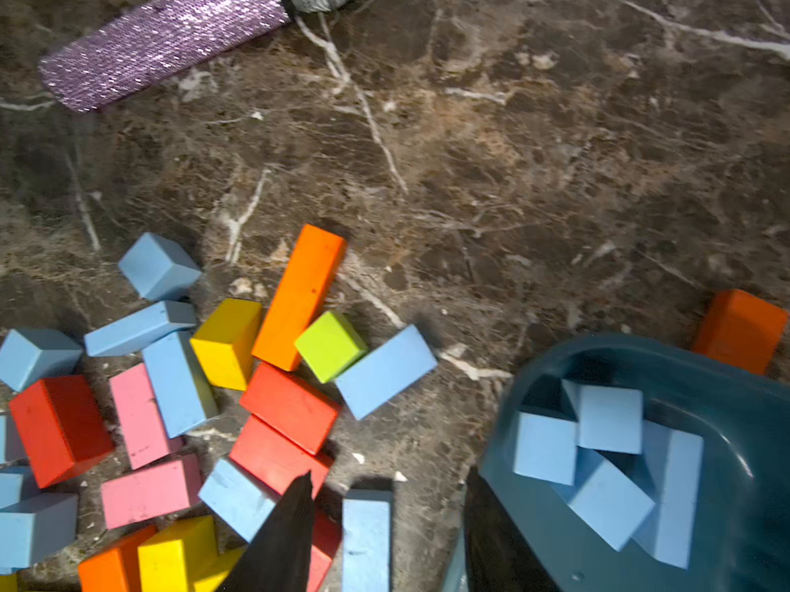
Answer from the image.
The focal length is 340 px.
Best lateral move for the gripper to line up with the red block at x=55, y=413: left.
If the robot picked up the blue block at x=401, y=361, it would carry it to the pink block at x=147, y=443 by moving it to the left in the frame.
